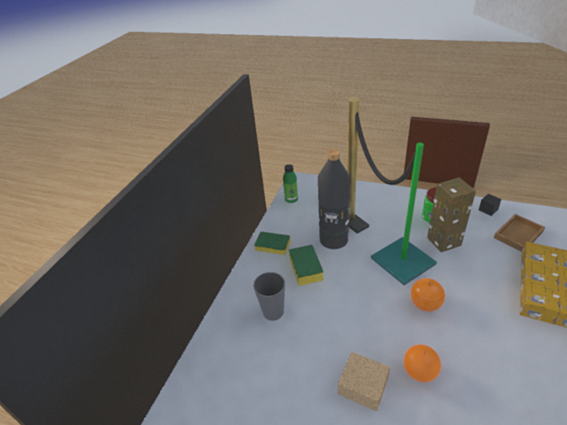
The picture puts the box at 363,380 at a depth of 0.88 m.
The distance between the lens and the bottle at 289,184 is 1.38 m.
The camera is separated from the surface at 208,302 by 1.38 m.
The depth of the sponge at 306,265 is 1.15 m.
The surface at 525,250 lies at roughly 1.13 m from the camera.
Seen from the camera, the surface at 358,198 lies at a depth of 1.42 m.
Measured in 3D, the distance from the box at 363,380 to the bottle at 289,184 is 0.69 m.
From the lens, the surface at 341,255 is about 1.22 m away.
